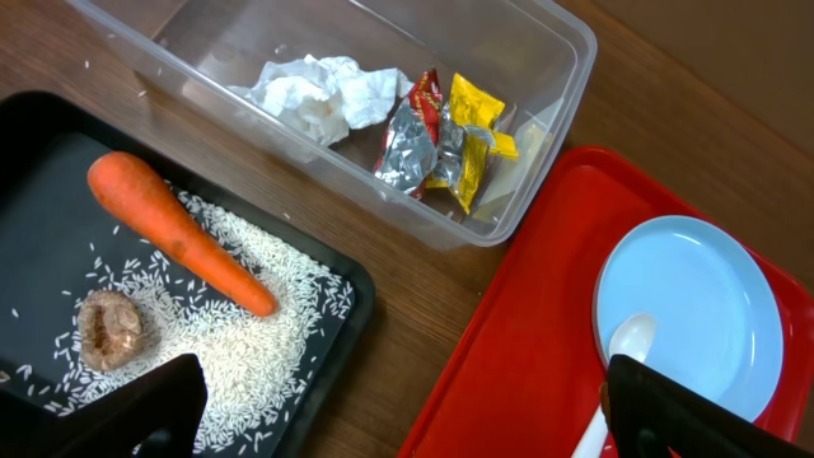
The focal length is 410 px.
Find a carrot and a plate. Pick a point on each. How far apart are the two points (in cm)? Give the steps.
Carrot: pixel (131, 191), depth: about 26.3 cm
Plate: pixel (682, 275), depth: about 37.5 cm
Gap across the image: about 43.5 cm
Depth gap = 37.5 - 26.3 = 11.2 cm
Straight-line distance = sqrt(gap across the image^2 + depth gap^2) = sqrt(43.5^2 + 11.2^2) = 44.9 cm
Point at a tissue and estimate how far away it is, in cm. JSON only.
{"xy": [328, 97], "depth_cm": 28.5}
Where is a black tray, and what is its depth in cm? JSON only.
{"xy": [57, 139], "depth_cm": 29.3}
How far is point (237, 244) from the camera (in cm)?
30.3
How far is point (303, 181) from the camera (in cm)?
32.7
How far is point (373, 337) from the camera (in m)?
0.31
